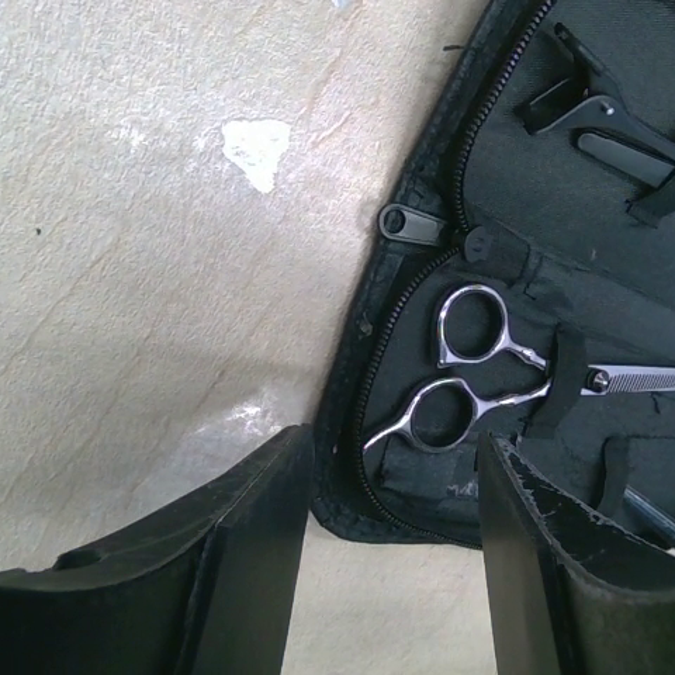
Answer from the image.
Tell me whether the jaws would still fall short of the scissors at [612, 378] once pushed 10 cm along their axis. Write 1 for yes and 0 for no.
0
Relative to the gripper, how far over to the left or right is the scissors at [612, 378]? Reply in plain English.
The lateral shift required before the jaws line up with the scissors at [612, 378] is 7.8 cm to the right.
